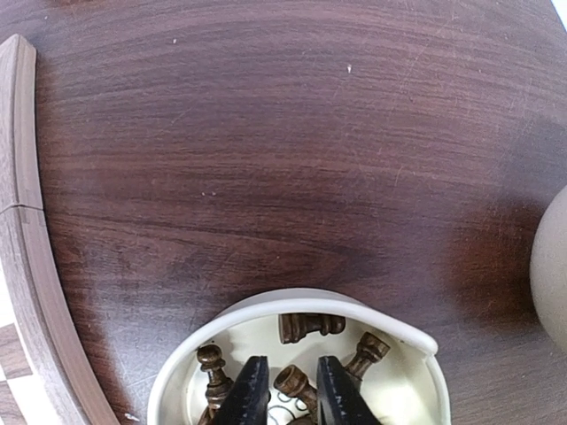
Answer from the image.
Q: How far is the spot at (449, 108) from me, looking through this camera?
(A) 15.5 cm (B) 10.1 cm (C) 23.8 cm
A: A
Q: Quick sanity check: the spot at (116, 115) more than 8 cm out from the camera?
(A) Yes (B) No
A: A
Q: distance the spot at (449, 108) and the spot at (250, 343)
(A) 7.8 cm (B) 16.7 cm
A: B
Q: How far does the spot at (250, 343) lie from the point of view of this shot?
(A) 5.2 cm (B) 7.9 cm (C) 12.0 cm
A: C
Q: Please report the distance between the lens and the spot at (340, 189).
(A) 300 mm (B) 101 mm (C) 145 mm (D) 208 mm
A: C
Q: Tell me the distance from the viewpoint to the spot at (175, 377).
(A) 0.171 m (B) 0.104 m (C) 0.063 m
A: B
